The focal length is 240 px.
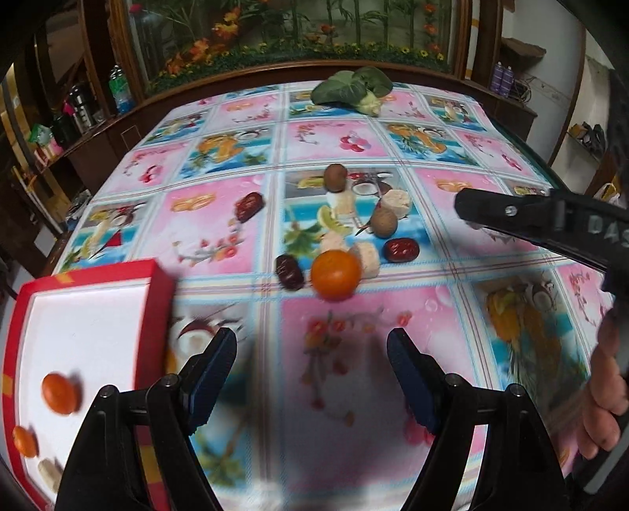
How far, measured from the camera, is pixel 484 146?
303 mm

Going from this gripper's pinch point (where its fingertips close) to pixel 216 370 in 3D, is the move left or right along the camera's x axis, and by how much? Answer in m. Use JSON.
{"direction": "left", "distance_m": 0.038}

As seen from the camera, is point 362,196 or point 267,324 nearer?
point 267,324

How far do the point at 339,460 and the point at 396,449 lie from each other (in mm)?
32

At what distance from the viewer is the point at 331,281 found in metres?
0.144

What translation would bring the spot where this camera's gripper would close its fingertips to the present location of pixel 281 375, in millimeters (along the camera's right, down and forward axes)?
(-18, 30, 2)

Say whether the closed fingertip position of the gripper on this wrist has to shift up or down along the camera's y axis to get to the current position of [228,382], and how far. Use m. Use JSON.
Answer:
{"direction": "down", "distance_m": 0.036}

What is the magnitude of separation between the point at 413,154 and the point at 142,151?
1.456 feet

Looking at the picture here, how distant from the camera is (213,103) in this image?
416 mm

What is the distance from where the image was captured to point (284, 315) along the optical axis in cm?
15.6

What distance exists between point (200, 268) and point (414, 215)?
190 millimetres

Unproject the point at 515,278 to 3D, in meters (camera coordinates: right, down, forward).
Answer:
(0.182, 0.011, 0.160)

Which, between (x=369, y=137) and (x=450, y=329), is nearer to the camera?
(x=450, y=329)

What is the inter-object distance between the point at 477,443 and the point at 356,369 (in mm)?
100

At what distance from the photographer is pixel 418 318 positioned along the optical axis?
0.149 m

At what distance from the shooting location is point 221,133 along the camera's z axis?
0.331 meters

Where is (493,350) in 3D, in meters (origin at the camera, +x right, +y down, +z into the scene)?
(0.129, 0.060, 0.129)

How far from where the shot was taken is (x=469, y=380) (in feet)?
0.393

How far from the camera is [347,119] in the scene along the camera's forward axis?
1.096 ft

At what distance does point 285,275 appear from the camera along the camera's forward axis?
15.8cm

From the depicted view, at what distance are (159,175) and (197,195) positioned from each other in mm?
107

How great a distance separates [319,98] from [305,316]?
38.5 cm

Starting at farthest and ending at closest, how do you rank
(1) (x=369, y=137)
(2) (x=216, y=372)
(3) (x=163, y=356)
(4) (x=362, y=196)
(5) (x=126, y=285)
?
(1) (x=369, y=137)
(4) (x=362, y=196)
(5) (x=126, y=285)
(3) (x=163, y=356)
(2) (x=216, y=372)

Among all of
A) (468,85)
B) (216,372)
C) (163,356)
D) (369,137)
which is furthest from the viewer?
(468,85)

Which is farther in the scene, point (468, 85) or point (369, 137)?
point (468, 85)

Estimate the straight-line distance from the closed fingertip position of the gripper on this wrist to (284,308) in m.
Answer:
0.034

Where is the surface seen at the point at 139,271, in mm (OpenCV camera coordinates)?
(-131, 4, 150)
